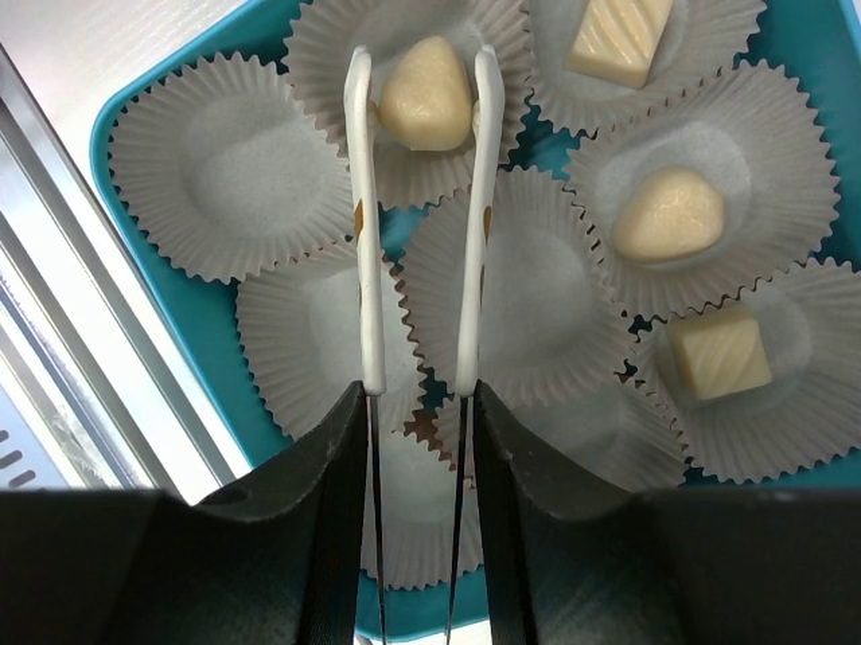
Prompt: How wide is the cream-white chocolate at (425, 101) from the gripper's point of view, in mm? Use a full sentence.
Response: A gripper closing on the cream-white chocolate at (425, 101) needs an opening of about 26 millimeters.

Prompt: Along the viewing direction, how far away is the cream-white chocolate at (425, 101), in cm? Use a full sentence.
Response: From the viewpoint of this photo, the cream-white chocolate at (425, 101) is 15.2 centimeters away.

